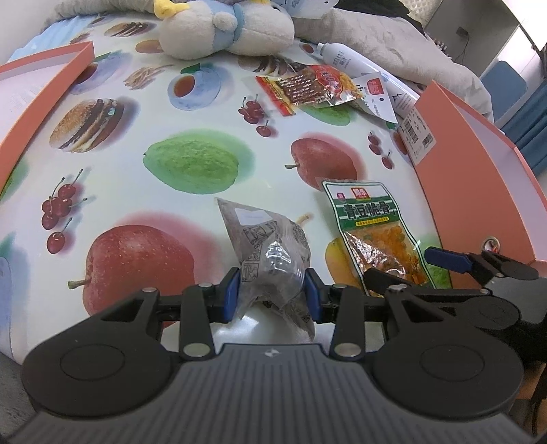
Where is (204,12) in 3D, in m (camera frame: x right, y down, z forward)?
(-0.094, -0.276, 0.258)

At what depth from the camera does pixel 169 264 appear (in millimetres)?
174

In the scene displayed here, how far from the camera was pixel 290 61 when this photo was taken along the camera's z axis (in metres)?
0.404

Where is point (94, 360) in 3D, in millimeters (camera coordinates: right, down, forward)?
(-46, 38, 45)

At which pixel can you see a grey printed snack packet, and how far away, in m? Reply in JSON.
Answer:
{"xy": [269, 249], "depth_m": 0.138}

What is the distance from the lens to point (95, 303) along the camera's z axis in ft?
0.462

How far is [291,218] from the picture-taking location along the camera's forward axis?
0.230 meters

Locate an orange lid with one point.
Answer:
(37, 92)

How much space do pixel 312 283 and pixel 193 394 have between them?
0.086 metres

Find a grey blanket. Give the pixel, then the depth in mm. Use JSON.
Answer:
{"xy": [410, 44], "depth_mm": 548}

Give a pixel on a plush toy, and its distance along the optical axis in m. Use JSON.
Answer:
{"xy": [225, 30], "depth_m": 0.288}

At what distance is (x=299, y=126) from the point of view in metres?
0.309

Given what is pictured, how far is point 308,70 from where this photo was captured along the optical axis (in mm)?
359

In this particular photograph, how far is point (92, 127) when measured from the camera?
21.5 cm

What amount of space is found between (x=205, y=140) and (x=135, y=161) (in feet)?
0.249

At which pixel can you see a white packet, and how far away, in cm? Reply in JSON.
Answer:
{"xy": [379, 95], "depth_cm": 39.0}

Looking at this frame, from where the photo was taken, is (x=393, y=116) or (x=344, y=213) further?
(x=393, y=116)

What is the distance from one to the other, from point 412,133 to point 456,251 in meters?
0.203

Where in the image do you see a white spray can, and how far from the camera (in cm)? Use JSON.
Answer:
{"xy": [348, 59], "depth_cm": 39.8}

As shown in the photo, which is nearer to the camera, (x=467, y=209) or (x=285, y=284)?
(x=285, y=284)

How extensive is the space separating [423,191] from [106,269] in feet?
1.264

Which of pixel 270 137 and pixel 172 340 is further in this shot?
pixel 270 137

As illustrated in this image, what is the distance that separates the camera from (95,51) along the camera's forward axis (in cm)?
28.8
